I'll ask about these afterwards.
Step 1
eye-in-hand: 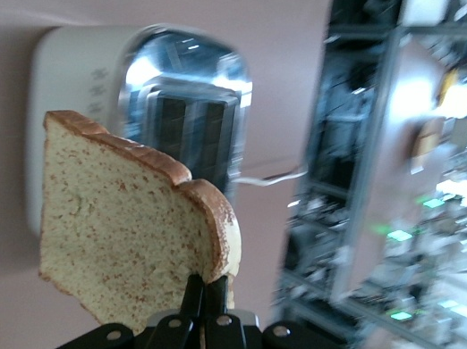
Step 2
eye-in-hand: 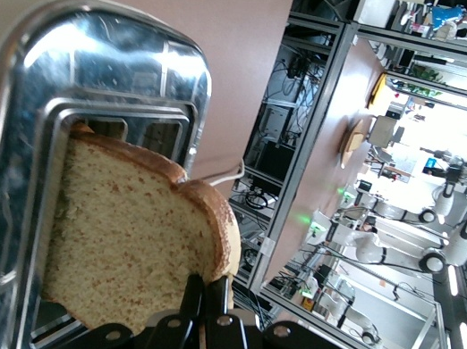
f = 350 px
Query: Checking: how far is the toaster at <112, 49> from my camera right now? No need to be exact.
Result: 16 centimeters
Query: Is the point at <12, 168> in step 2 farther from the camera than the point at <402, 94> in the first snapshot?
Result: No
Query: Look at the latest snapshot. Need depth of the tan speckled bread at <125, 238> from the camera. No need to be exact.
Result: 17 centimeters
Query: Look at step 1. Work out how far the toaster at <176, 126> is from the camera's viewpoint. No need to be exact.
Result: 30 centimeters
